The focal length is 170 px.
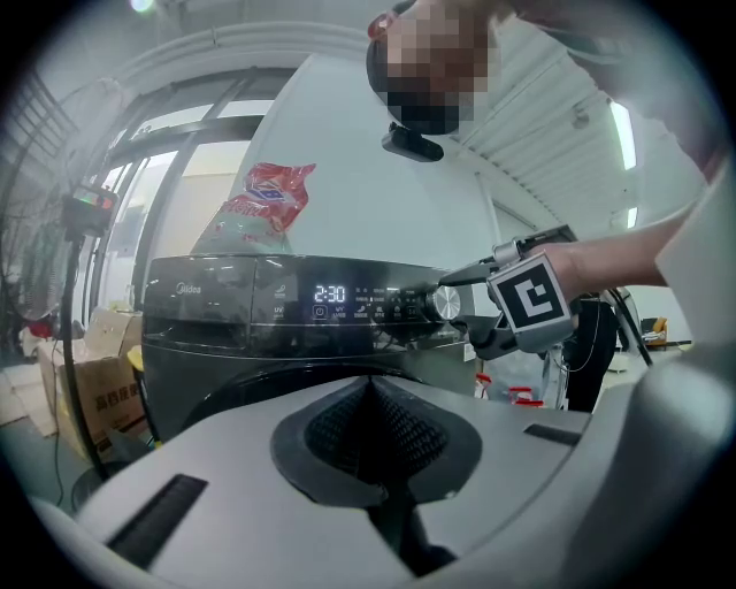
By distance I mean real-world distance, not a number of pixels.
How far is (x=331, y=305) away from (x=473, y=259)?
1.688 m

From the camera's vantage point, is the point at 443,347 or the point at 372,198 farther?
the point at 372,198

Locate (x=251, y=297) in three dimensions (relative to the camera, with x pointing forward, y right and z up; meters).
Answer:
(0.196, -0.150, -0.007)

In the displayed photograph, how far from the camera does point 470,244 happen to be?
60.20 inches

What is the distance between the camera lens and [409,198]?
53.19 inches

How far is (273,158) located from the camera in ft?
3.357

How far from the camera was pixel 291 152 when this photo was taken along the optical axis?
107.2 centimetres

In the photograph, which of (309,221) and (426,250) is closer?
(309,221)

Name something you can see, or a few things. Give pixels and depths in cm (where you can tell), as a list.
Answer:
- red-and-white bag (266, 203): 27.0 cm
- dark washing machine (229, 313)

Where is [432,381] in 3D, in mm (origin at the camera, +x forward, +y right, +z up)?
(256, 104, -146)

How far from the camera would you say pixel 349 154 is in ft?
4.012

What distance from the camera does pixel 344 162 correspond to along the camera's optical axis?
3.935 feet

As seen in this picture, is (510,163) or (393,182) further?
(510,163)

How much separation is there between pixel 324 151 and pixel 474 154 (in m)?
1.944

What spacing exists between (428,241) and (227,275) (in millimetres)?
1395

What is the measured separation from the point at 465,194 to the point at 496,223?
0.539 metres

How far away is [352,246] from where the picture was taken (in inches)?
44.89

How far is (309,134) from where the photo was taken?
44.80 inches
